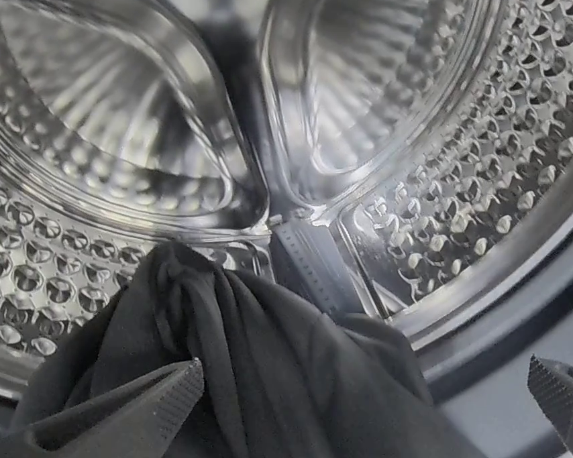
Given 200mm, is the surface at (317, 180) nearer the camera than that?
No.
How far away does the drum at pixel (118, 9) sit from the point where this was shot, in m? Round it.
Roughly 0.21m from the viewpoint.
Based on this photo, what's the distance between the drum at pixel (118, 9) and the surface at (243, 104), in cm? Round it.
It's about 12cm.
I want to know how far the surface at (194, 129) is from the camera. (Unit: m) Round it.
Approximately 0.30m.
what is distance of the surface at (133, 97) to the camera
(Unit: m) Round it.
Approximately 0.27m.
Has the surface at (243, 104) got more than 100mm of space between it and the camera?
Yes.
